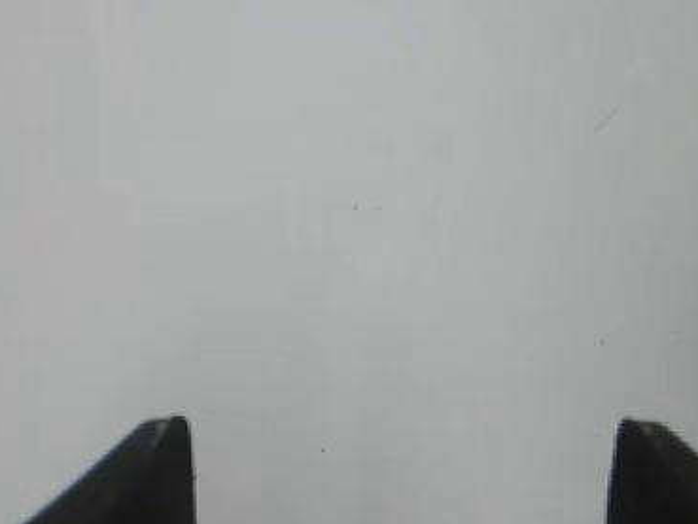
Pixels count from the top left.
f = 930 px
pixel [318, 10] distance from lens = 58.4 cm.
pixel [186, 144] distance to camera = 49.2 cm.
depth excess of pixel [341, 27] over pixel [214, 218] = 11.6 cm.
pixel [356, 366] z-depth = 40.1 cm.
